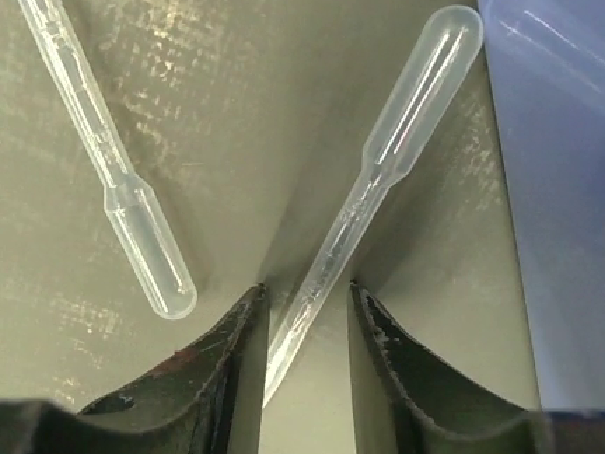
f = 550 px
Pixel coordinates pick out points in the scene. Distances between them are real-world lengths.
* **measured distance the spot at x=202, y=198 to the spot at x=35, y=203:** 4.3 cm
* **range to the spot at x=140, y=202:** 13.6 cm
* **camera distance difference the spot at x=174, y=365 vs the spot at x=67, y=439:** 5.6 cm
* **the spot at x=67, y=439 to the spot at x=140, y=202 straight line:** 10.5 cm
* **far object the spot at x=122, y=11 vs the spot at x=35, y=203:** the spot at x=35, y=203
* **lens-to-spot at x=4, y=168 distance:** 13.7 cm
